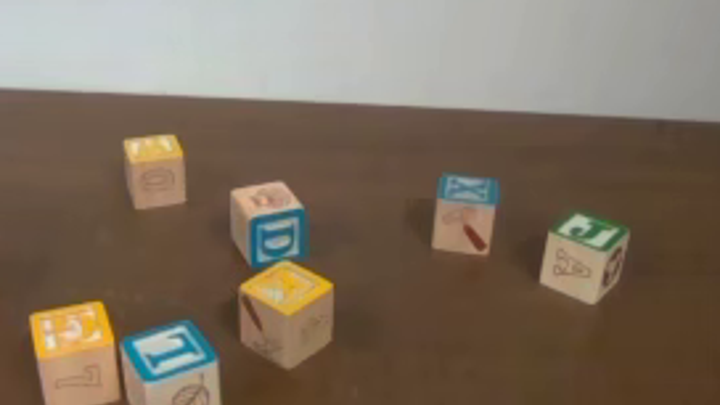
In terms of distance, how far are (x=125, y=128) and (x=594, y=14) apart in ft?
1.079

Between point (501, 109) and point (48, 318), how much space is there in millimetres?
385

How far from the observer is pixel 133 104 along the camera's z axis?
614 millimetres

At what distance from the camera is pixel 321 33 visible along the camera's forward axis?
60.4 centimetres

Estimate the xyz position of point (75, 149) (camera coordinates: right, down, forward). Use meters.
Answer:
(-0.185, -0.034, 0.547)

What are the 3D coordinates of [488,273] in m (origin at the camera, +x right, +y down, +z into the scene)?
(0.065, 0.037, 0.447)

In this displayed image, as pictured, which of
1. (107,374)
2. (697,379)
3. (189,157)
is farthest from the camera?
(189,157)

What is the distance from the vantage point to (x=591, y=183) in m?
0.540

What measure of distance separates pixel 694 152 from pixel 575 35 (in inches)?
4.40

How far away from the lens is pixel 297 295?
14.47 inches

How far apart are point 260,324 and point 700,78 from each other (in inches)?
15.76

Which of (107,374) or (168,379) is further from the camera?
(107,374)

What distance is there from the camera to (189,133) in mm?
574

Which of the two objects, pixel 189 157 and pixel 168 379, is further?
pixel 189 157

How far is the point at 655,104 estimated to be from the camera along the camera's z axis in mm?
628

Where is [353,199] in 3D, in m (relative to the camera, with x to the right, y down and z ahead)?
(-0.005, -0.002, 0.507)

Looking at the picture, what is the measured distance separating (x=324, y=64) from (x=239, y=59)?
61mm

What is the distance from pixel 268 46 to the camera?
60.9 cm

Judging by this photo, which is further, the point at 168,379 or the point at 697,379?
the point at 697,379

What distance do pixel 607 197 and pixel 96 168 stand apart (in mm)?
313

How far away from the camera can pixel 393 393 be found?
363 mm

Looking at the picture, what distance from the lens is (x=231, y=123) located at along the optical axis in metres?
0.594

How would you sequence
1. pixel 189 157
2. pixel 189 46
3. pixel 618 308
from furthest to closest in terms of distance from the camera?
pixel 189 46, pixel 189 157, pixel 618 308
